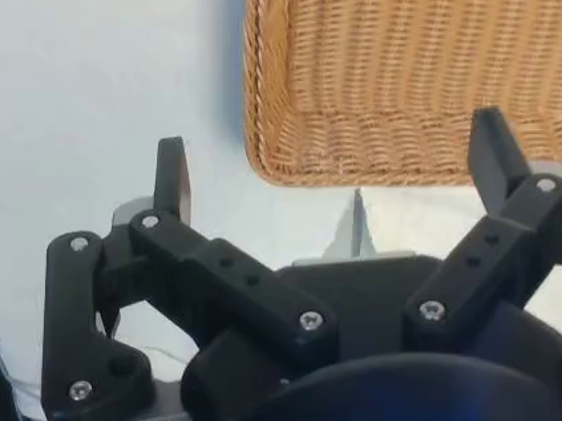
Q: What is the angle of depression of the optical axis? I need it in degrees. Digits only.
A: 44
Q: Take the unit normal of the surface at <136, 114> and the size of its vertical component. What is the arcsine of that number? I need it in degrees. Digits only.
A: 90
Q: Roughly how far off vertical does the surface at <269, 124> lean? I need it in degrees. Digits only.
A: 18
